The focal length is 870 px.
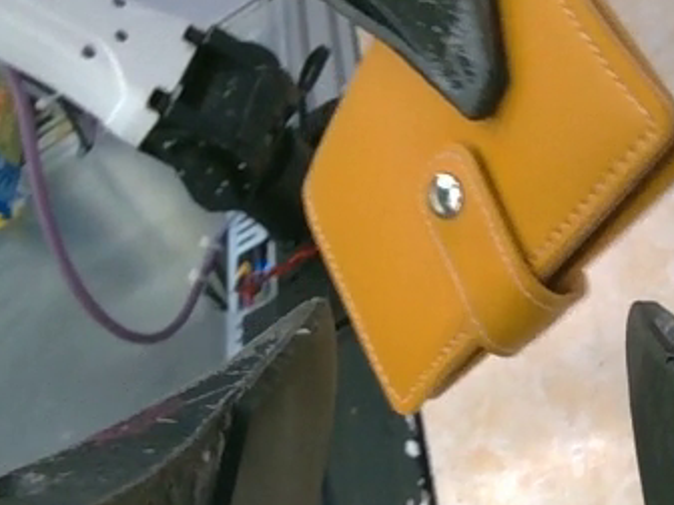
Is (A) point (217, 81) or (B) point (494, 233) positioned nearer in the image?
(B) point (494, 233)

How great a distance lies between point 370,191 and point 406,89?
2.7 cm

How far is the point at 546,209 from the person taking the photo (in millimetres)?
157

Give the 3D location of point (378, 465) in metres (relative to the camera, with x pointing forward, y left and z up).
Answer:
(0.479, -0.024, -0.115)

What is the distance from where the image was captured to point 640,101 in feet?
0.447

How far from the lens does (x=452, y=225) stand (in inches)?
6.92

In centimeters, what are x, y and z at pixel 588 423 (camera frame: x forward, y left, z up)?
(41.2, -12.2, -8.4)

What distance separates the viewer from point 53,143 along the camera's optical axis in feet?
3.019

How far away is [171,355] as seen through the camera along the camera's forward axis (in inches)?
25.13

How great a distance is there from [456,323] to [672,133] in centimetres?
6.4

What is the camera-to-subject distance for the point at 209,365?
60.7 centimetres

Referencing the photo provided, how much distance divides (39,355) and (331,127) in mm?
582

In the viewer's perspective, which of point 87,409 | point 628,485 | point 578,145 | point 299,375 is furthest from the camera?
point 87,409

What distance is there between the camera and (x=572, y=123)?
14.8cm

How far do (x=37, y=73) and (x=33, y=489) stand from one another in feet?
1.498

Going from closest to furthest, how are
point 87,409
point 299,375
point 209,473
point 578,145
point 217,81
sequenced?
point 209,473
point 299,375
point 578,145
point 217,81
point 87,409

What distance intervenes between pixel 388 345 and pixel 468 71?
0.070 m

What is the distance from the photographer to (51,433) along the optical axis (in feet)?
2.228

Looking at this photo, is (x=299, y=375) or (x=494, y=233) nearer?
(x=299, y=375)

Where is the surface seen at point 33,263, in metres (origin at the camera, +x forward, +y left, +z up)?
(0.831, 0.262, -0.008)

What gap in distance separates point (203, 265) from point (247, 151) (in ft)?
0.554

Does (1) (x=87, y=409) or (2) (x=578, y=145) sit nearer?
(2) (x=578, y=145)

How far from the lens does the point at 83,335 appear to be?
71.9 centimetres
